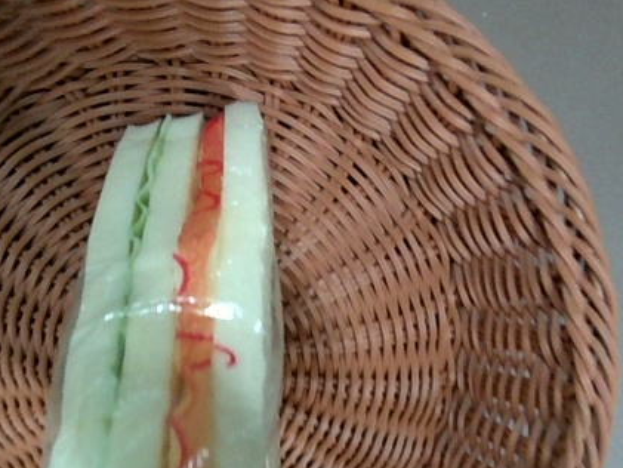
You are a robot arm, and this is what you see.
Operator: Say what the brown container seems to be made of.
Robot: Woven wicker or wicker-like plastic
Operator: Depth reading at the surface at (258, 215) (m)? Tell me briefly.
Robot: About 0.154 m from the camera.
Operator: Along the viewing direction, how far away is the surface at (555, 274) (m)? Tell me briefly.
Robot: Its depth is about 0.181 m.
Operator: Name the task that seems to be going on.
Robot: Picking or placing a wrapped sandwich
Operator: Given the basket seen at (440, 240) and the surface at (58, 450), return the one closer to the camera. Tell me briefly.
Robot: It's the surface at (58, 450).
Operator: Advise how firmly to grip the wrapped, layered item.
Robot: Gently, to avoid squashing it
